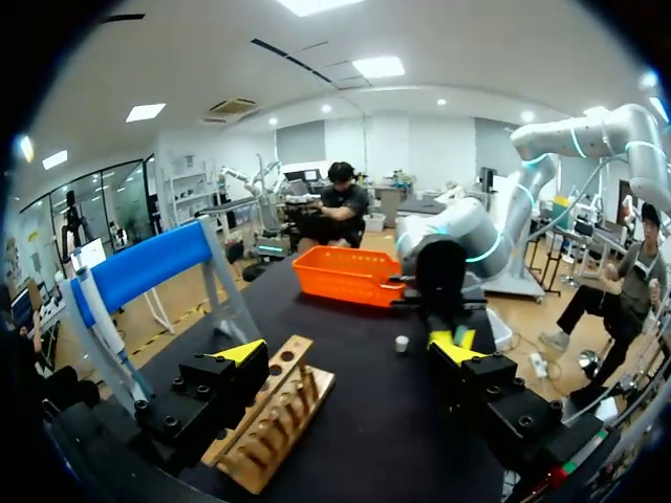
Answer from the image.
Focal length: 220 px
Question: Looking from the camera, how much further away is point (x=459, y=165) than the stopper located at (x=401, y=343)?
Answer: Depth difference is 385 cm.

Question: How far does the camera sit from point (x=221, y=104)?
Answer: The depth is 265 cm.

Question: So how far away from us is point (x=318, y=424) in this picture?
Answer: The camera is 26 cm from point (x=318, y=424).

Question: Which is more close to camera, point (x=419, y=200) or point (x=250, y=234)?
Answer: Point (x=419, y=200) is closest.

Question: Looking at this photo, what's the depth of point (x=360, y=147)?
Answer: Roughly 489 cm.

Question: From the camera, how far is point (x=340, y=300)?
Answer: I'd estimate 57 cm.

